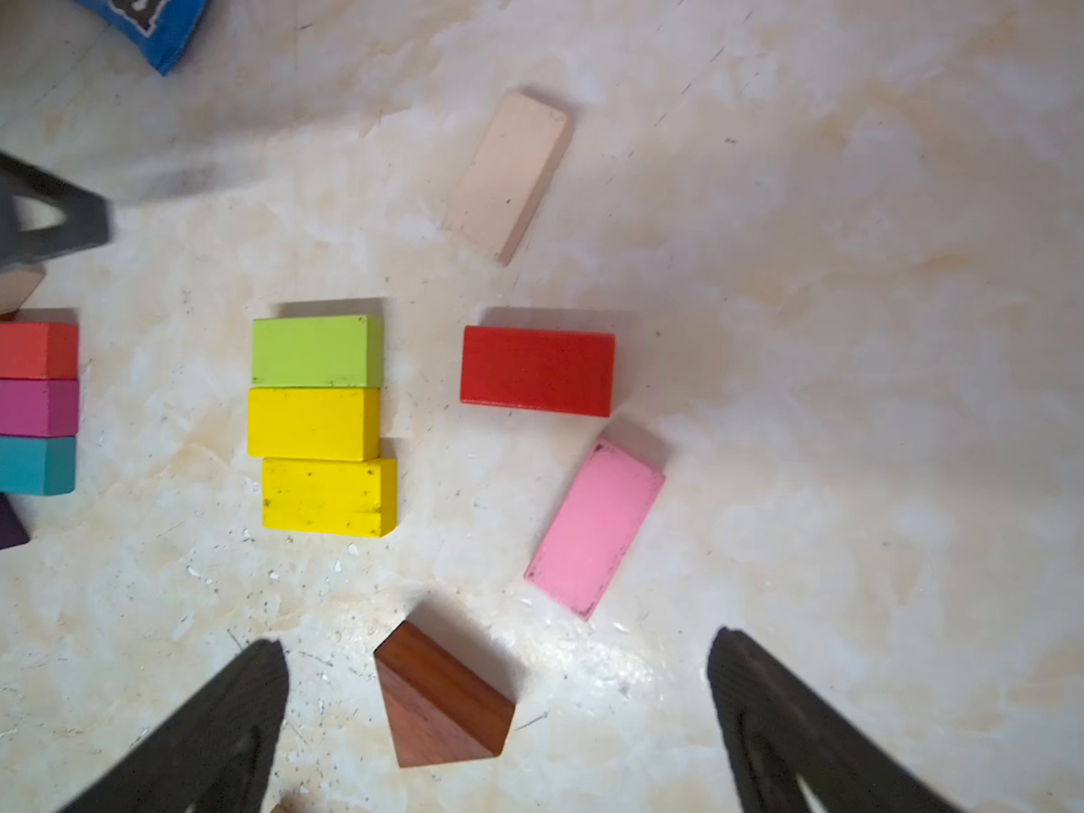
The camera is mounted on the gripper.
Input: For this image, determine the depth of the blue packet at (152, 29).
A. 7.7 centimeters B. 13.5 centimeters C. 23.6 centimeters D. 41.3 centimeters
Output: C
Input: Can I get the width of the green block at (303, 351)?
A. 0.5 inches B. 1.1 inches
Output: B
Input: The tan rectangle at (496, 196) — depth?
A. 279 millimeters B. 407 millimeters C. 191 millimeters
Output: C
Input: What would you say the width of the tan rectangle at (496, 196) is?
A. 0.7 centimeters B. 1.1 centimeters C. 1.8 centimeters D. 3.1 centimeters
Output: D
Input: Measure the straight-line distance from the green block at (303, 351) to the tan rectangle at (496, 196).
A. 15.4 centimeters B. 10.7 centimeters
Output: B
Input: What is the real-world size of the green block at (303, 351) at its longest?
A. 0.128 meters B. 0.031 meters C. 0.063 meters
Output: C
